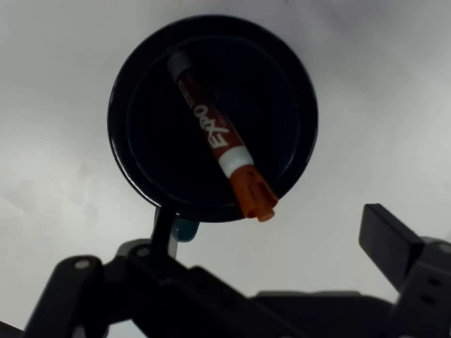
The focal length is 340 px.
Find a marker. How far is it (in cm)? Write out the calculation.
Pixel: (254, 195)
Edges: (207, 143), (234, 129)
Span in pixels = sqrt((234 - 207)**2 + (143 - 129)**2) = 30 px
Actual span ~ 1.6 cm
Depth = focal length * actual span / span in pixels = 340 * 1.6 / 30 = 18.1 cm
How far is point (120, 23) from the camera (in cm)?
23.1
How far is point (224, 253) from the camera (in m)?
0.300
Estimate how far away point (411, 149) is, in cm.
28.0
